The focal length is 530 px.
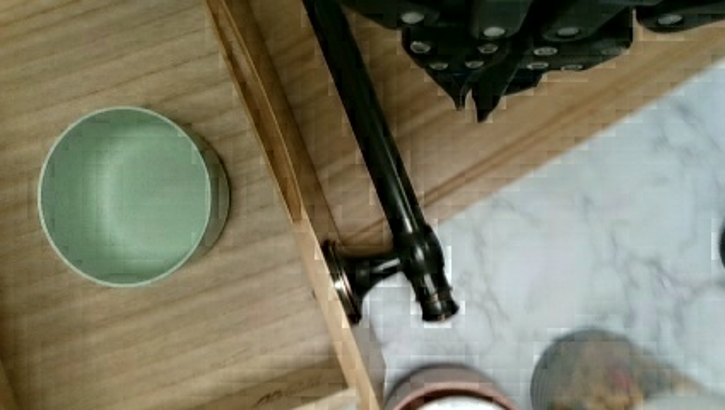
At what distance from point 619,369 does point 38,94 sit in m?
0.44

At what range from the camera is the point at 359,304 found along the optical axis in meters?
0.31

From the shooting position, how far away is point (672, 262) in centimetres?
39.7

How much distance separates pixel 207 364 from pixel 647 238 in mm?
339

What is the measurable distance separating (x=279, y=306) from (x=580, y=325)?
226 millimetres

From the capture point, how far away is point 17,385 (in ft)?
1.27

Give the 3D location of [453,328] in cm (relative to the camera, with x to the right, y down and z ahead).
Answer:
(6.4, 10.0, 40.6)

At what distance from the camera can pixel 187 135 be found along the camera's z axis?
326 millimetres

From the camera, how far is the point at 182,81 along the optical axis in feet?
1.25

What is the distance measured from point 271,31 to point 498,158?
0.19 meters

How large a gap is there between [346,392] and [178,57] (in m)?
0.26

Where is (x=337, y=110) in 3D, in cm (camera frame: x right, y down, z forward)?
(-2.4, -6.6, 39.1)

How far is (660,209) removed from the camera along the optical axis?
39.7 cm

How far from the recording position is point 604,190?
0.40 metres

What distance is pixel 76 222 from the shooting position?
1.186ft

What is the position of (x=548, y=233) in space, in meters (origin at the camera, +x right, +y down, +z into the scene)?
(0.135, 0.026, 0.401)

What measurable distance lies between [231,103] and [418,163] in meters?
0.14

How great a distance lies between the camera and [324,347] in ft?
1.25
